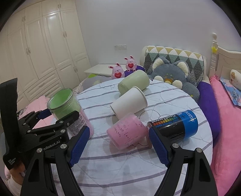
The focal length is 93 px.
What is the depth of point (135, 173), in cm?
14.7
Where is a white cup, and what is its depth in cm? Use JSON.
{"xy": [129, 104], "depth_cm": 24.2}
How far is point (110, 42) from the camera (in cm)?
131.2
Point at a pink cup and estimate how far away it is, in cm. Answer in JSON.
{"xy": [128, 132], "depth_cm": 17.3}
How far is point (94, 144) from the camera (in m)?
0.216
